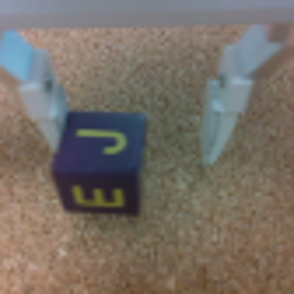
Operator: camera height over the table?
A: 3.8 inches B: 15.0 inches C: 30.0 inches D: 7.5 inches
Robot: D
